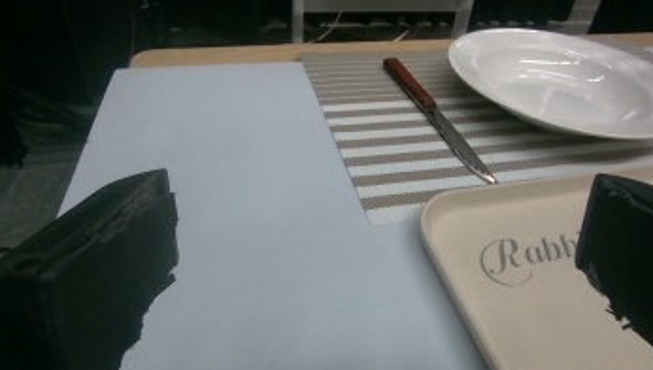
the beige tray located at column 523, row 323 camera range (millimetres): 206
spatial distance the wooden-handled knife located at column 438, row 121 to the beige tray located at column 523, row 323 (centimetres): 18.6
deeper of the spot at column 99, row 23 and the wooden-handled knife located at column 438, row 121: spot at column 99, row 23
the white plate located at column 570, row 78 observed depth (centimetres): 41.1
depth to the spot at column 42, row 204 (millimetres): 1184
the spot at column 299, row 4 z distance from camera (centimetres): 165.0
